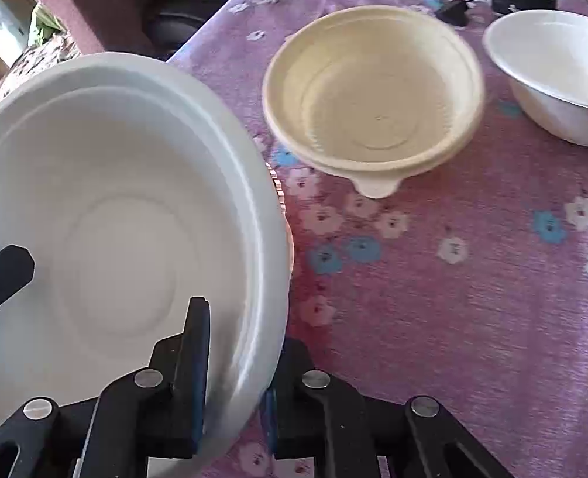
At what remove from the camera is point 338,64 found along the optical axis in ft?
0.844

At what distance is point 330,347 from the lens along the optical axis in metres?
0.189

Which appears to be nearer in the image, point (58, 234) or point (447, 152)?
point (58, 234)

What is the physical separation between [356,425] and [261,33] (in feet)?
1.246

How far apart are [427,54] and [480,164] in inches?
3.40

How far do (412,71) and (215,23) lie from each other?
0.861 feet

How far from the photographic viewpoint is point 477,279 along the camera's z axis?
18.6 centimetres

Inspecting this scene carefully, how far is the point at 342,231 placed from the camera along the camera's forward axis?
8.67 inches

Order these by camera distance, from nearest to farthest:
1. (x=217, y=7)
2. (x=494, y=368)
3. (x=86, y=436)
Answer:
(x=86, y=436)
(x=494, y=368)
(x=217, y=7)

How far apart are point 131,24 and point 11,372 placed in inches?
52.71

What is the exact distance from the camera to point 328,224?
8.84 inches

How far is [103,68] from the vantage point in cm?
10.2

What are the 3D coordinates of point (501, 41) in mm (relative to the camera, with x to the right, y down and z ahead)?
(166, -142, 210)

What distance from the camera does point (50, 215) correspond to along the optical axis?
13.8 cm

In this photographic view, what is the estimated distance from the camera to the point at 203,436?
0.079 meters

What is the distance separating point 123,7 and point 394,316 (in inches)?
52.56

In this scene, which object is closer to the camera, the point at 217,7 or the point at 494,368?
the point at 494,368

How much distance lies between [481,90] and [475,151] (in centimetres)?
5.0

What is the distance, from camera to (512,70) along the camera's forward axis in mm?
177

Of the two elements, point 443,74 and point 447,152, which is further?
point 443,74

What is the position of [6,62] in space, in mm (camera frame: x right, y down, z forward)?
(-2339, -1478, 2010)

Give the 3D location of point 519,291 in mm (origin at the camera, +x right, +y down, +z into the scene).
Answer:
(131, 31, 175)

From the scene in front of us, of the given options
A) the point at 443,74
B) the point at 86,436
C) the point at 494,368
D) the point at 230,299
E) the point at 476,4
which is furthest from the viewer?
the point at 476,4
